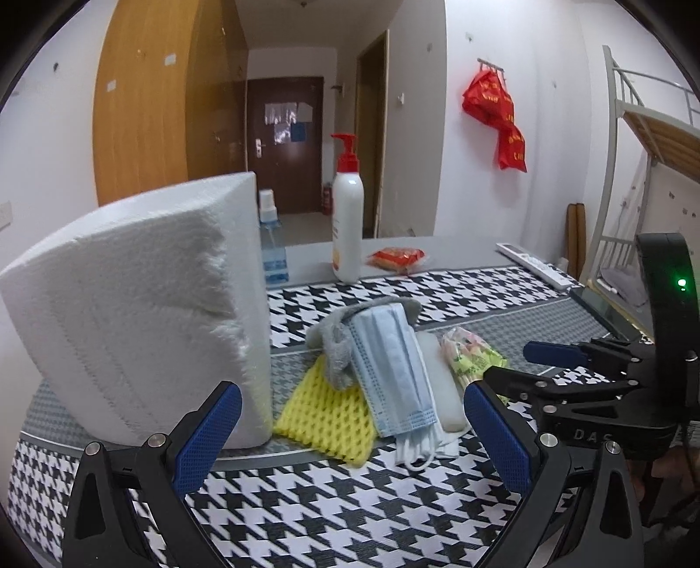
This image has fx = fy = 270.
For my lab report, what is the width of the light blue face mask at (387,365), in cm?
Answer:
4.6 centimetres
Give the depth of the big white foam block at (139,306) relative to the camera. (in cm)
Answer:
8.9 centimetres
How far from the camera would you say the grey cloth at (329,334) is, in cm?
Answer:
17.6 centimetres
